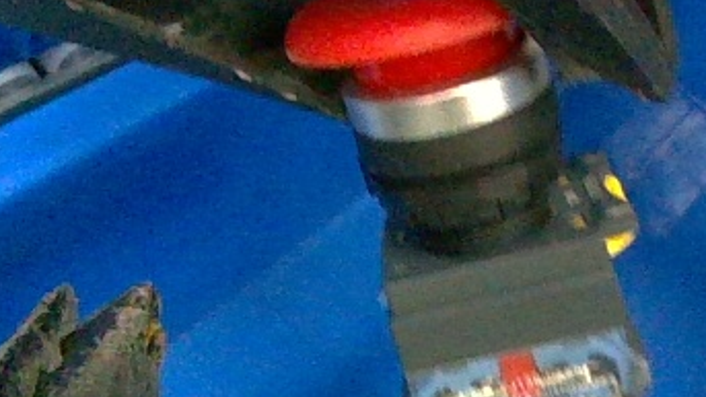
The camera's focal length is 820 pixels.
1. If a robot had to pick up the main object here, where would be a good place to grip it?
Grip it by the sides of its dark body, so the top isn't pressed.
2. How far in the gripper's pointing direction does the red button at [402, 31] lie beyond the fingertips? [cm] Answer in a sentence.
The forward offset of the red button at [402, 31] from the gripper's fingertips along the tool axis is 1.2 cm.
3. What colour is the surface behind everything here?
It is a bright blue surface.
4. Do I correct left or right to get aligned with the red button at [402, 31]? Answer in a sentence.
With the gripper as reference, the red button at [402, 31] sits to the left.
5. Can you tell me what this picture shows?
A red mushroom-shaped push button with a silver collar and a dark body is seen close up against a bright blue background, with dark gripper parts at the edges.
